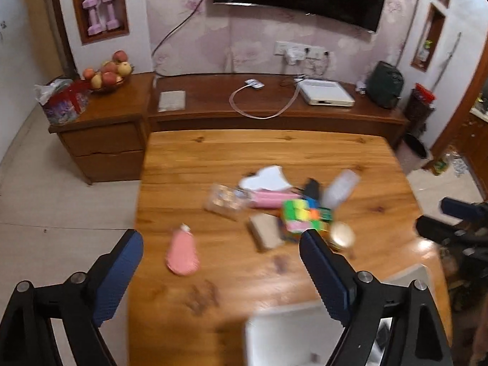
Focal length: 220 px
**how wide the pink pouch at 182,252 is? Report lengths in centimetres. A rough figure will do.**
Approx. 4cm.

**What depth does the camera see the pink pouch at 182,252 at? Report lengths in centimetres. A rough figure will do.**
Approx. 30cm.

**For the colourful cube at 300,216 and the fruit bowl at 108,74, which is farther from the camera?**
The fruit bowl.

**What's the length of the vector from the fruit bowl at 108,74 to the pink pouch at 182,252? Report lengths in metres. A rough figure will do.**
Approx. 0.89m.

